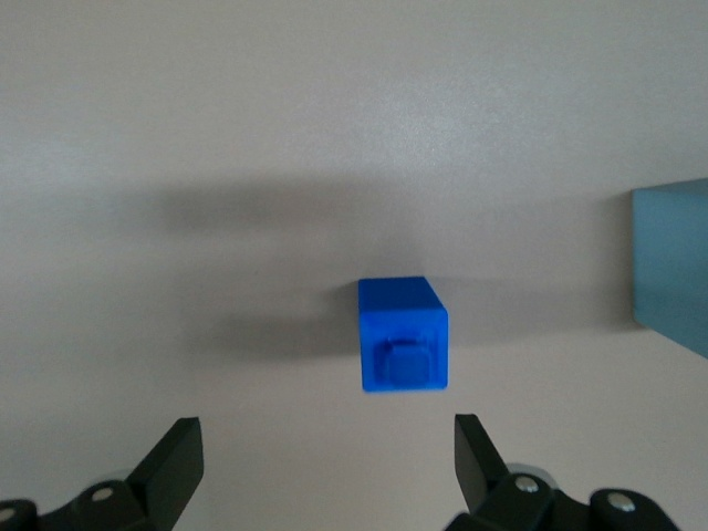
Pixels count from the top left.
the spot at pixel x=521, y=355 range from camera: 0.298m
true distance the spot at pixel x=240, y=340 to the spot at pixel x=673, y=330: 0.271m
the spot at pixel x=673, y=330 depth (from camera): 0.250m
the spot at pixel x=394, y=256 camera distance: 0.281m
the spot at pixel x=240, y=340 distance to camera: 0.292m
